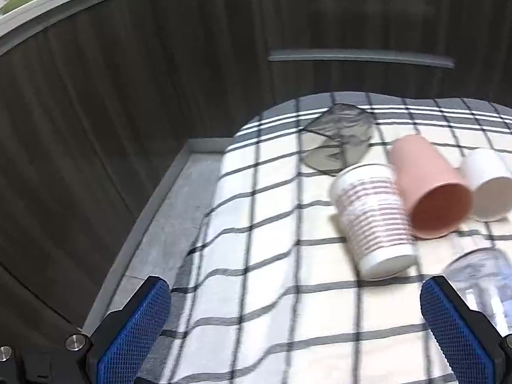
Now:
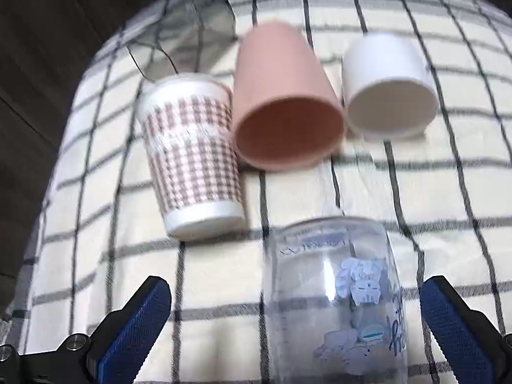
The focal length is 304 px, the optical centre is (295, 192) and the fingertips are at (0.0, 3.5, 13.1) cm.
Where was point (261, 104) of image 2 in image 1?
[435, 185]
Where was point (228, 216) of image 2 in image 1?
[414, 256]
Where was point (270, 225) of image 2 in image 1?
[423, 273]
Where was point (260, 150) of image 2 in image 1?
[420, 221]
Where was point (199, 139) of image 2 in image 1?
[393, 205]
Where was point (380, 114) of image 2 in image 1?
[486, 202]
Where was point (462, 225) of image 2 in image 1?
out of view
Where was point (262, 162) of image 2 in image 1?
[418, 230]
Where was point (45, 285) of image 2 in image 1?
[210, 311]
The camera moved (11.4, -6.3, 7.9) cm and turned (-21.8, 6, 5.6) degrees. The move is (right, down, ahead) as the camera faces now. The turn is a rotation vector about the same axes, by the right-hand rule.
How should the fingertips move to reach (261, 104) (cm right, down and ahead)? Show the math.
In image 1: (435, 185)
Lens distortion: too large to triangulate
Depth ≈ 16.4 cm
Right of the camera ≈ -1.9 cm
Down from the camera ≈ -4.9 cm
Offset = (right, down, depth) - fingertips = (-1.9, -4.9, 16.4) - (0.0, 3.5, 13.1) = (-1.9, -8.4, 3.3) cm
Between the fingers? no
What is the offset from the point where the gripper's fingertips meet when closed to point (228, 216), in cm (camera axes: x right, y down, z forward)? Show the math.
In image 1: (414, 256)
Lens distortion: too large to triangulate
Depth ≈ 17.0 cm
Right of the camera = (x - centre x) × depth / focal length = (228 - 295) × 17.0 / 304 = -3.7 cm
Down from the camera = (y - centre y) × depth / focal length = (216 - 192) × 17.0 / 304 = 1.3 cm
Offset = (right, down, depth) - fingertips = (-3.7, 1.3, 17.0) - (0.0, 3.5, 13.1) = (-3.7, -2.2, 3.9) cm
Between the fingers? no
